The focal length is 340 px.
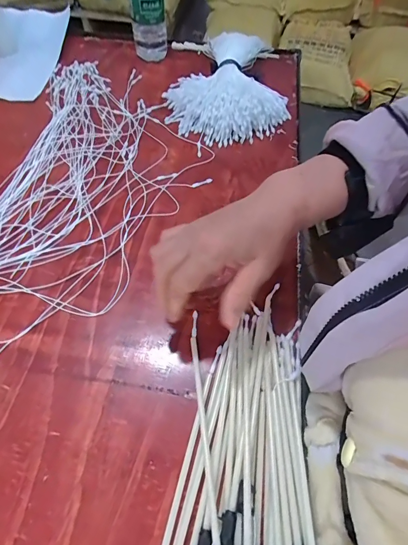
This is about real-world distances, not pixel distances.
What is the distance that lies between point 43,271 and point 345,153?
35.4 cm

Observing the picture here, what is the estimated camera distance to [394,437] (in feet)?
0.646

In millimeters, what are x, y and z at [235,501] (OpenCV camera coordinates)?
(25, 183, 271)

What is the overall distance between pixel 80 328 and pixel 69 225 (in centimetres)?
15.0

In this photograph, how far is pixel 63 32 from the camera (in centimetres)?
68.4

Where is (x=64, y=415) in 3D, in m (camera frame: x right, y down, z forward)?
(-0.133, 0.137, 0.324)

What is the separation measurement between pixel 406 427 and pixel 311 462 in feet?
0.401

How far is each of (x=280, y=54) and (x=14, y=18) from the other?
0.578 m

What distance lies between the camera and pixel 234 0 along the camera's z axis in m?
2.257

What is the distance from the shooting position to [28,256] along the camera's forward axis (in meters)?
0.418

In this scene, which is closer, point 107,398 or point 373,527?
point 373,527

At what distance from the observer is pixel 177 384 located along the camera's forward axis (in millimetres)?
340

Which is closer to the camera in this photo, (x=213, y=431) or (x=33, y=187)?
(x=213, y=431)

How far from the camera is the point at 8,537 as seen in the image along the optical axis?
0.274m

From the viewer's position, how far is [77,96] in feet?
1.984

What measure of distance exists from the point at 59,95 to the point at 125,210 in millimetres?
307

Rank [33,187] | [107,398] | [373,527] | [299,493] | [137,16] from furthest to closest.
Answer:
1. [137,16]
2. [33,187]
3. [107,398]
4. [299,493]
5. [373,527]

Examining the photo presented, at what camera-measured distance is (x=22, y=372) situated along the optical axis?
345 millimetres

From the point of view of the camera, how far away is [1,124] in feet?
1.842

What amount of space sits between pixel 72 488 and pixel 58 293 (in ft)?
0.648

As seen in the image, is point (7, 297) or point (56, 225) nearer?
point (7, 297)

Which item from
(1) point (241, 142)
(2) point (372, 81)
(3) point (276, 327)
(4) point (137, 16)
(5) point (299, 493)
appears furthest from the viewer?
(2) point (372, 81)

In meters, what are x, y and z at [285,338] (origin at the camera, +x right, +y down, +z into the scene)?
(0.087, 0.071, 0.363)
